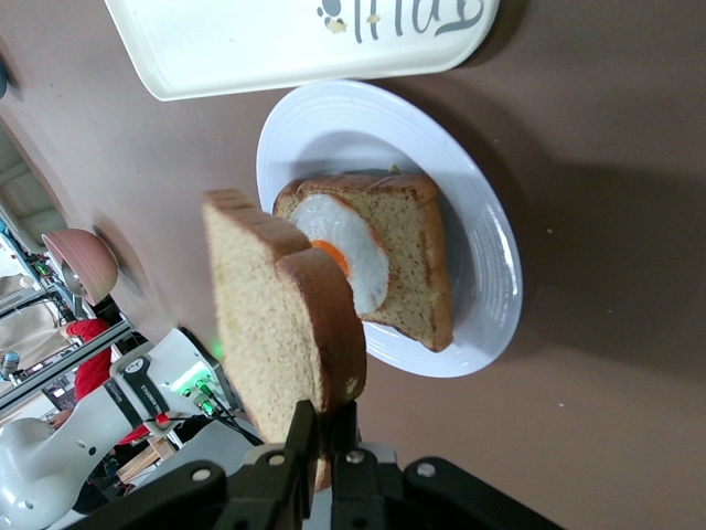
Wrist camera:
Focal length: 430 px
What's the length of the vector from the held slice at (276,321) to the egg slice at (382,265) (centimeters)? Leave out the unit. 12.0
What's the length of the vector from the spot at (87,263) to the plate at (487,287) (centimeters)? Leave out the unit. 103.6
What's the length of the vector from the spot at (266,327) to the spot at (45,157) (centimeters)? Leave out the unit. 112.7
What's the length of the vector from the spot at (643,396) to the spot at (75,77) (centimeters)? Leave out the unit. 74.1
